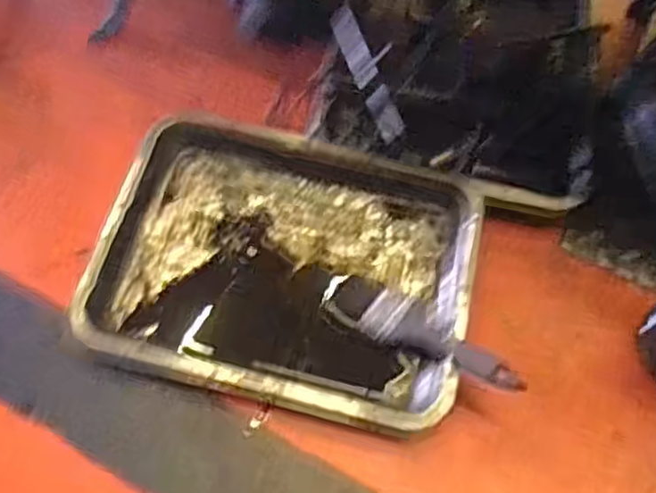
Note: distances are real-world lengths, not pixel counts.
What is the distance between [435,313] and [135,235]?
30.9cm

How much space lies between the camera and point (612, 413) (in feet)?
2.035

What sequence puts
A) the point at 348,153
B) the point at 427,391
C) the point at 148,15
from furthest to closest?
the point at 148,15 > the point at 348,153 > the point at 427,391

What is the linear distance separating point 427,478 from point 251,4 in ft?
1.822

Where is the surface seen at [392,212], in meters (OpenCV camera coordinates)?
(0.067, -0.036, 0.695)

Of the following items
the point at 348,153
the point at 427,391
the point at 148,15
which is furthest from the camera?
the point at 148,15

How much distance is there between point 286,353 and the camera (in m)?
0.644

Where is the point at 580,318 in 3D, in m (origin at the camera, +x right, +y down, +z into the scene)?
(0.247, 0.069, 0.665)

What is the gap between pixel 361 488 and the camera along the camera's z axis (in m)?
0.580

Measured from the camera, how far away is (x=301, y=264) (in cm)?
65.9

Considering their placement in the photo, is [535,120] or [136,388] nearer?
[136,388]

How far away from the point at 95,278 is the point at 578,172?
49.6cm

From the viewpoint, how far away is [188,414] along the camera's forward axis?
0.600 meters

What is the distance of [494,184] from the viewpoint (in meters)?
0.696

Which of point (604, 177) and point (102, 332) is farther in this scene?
point (604, 177)

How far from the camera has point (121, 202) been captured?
0.652 m

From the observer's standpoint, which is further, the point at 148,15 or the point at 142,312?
the point at 148,15

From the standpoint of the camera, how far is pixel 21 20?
0.816 metres

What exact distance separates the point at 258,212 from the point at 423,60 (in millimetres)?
239

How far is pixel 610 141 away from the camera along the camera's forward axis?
2.274ft

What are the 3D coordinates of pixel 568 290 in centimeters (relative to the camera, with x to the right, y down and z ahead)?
(23.9, 4.3, 67.5)

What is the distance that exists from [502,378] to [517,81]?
0.320 metres

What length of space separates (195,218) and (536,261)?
1.158 ft
